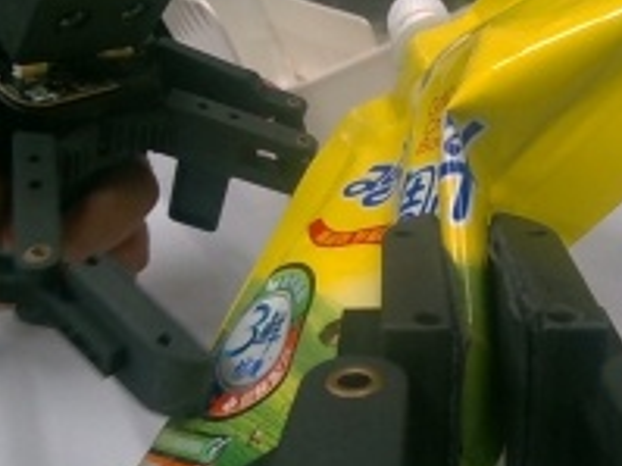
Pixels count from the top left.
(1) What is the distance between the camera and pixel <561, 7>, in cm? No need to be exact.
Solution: 12 centimeters.
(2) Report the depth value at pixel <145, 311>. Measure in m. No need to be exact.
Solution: 0.16 meters.
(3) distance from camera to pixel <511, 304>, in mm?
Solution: 80 millimeters.
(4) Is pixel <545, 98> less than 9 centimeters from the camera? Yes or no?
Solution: No.
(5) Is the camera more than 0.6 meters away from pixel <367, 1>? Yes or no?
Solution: No.
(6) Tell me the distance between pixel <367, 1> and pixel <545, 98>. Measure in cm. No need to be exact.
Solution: 30 centimeters.
